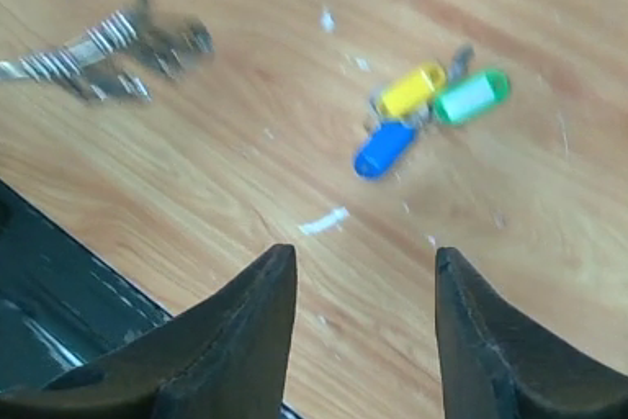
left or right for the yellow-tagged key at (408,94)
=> right
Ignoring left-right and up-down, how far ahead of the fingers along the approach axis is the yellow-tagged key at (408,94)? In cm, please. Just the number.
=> 22.2
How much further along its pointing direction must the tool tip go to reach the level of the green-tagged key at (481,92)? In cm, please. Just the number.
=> 21.5
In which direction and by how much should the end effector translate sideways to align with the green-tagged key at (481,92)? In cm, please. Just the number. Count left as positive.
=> -6.2
